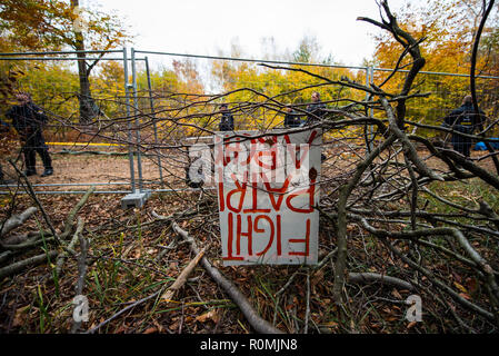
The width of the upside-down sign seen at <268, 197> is 0.84 meters.
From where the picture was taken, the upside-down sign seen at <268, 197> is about 2.12 meters away.
